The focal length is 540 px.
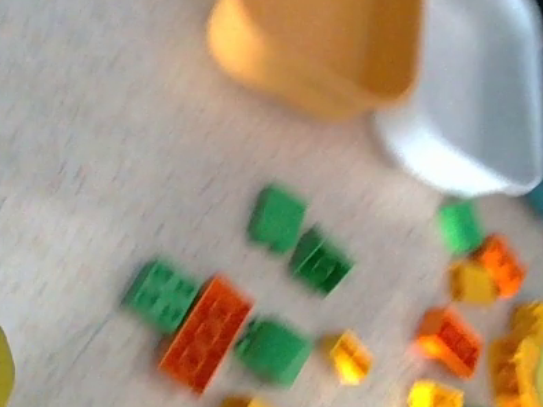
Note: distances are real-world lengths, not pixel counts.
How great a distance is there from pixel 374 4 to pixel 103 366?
0.37m

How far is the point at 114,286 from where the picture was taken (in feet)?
1.03

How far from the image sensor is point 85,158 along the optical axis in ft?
1.05

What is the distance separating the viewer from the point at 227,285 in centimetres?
32.7

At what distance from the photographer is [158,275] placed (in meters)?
0.31

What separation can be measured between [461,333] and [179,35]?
31.3 cm

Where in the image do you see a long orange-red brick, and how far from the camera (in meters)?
[206,332], 0.317 meters

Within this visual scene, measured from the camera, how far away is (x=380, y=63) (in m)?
0.43

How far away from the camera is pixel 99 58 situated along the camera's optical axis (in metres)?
0.34

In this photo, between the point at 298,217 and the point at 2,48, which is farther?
the point at 298,217

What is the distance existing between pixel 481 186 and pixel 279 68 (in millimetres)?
206

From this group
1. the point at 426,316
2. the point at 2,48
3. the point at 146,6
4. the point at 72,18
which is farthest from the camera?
the point at 426,316

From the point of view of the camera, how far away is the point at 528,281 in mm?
527

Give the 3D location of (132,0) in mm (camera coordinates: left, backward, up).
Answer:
(98, -364, 142)

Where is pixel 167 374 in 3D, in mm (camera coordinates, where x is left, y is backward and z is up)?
(58, -304, -94)

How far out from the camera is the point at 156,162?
1.135 feet

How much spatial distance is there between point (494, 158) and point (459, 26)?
165 millimetres

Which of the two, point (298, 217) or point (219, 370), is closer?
point (219, 370)
